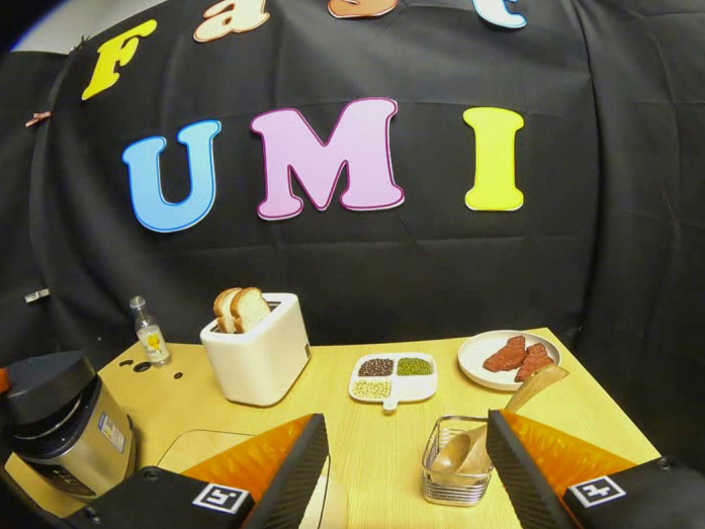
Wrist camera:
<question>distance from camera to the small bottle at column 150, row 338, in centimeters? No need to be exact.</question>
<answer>65 centimeters</answer>
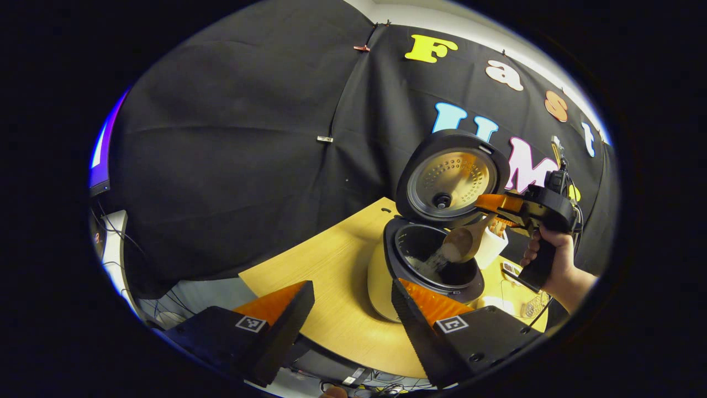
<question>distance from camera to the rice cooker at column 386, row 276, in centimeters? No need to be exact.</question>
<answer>26 centimeters</answer>
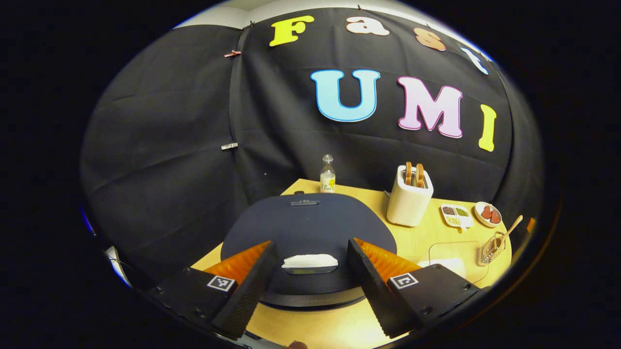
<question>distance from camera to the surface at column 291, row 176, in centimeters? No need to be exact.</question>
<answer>90 centimeters</answer>
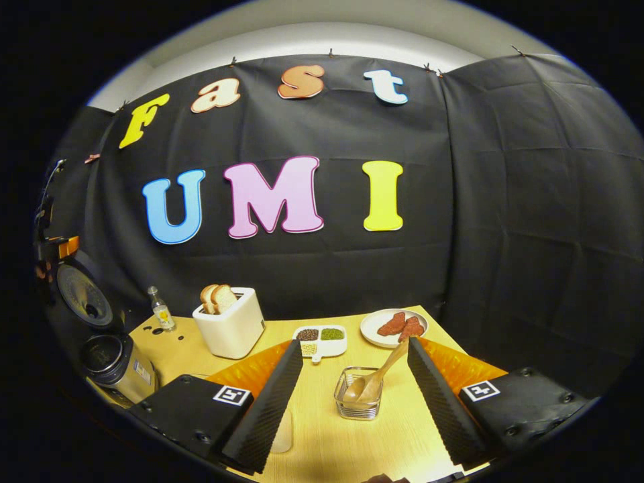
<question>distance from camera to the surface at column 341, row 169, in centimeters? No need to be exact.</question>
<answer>77 centimeters</answer>
